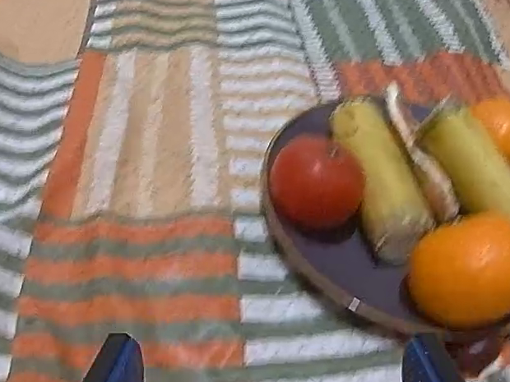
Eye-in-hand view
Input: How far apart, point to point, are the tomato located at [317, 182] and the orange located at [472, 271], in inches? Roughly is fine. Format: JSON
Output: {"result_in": 3}
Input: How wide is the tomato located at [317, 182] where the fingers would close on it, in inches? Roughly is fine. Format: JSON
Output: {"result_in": 2}
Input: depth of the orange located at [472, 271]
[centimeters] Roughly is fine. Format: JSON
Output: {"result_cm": 21}
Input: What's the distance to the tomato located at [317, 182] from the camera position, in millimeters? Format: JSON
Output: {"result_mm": 251}
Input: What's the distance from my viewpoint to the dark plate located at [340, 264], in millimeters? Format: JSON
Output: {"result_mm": 261}
